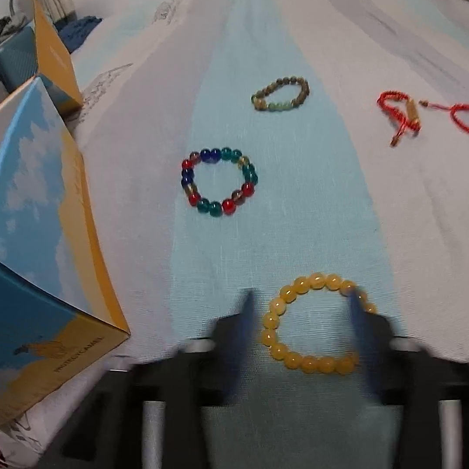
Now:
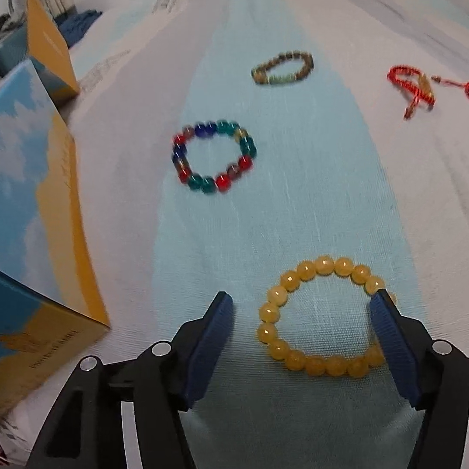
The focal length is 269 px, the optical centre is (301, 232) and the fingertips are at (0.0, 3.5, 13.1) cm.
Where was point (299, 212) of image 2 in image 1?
[295, 234]
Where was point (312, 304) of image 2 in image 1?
[307, 314]
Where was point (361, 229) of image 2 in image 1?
[348, 249]
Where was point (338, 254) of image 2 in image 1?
[329, 271]
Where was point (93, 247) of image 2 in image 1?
[110, 262]
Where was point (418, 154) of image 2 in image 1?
[401, 180]
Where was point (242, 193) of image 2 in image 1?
[245, 217]
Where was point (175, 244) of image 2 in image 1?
[188, 262]
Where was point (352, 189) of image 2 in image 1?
[341, 214]
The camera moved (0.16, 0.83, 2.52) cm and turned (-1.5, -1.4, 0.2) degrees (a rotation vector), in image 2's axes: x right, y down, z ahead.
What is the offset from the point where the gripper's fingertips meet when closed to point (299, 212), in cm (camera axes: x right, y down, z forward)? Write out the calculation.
Match in image 1: (295, 234)
Lens distortion: small
Without the rotation = (295, 234) rotated by (1.5, 1.4, -0.2) degrees = (302, 227)
Shift in y = 227 - 212 = 15 px
Pixels from centre = 227 - 232 = -5 px
Depth = (focal length * move down - pixels from centre * move ahead) / shift = (269 * 0.83 - (-5) * 2.52) / 15 = (223.27 - (-12.6)) / 15 = 235.87 / 15 = 15.7 cm
Right of the camera = (x - centre x) * depth / focal length = (299 - 301) * 15.7 / 269 = -0.1 cm
Down from the camera = (y - centre y) * depth / focal length = (212 - 232) * 15.7 / 269 = -1.2 cm
Offset = (right, down, depth) - fingertips = (-0.1, -1.2, 15.7) - (0.0, 3.5, 13.1) = (-0.1, -4.7, 2.6) cm
Would the fingertips close on that exact spot? no
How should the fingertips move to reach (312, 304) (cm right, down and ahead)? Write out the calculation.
Match in image 1: (307, 314)
Lens distortion: small
Without the rotation = (307, 314) rotated by (1.5, 1.4, -0.2) degrees = (314, 306)
Shift in x = 314 - 312 = 2 px, too small to triangulate
Estimated depth ≈ 12.8 cm
Right of the camera = (x - centre x) * depth / focal length = (312 - 301) * 12.8 / 269 = 0.5 cm
Down from the camera = (y - centre y) * depth / focal length = (304 - 232) * 12.8 / 269 = 3.4 cm
Offset = (right, down, depth) - fingertips = (0.5, 3.4, 12.8) - (0.0, 3.5, 13.1) = (0.5, -0.1, -0.3) cm
Would the fingertips close on that exact spot? yes
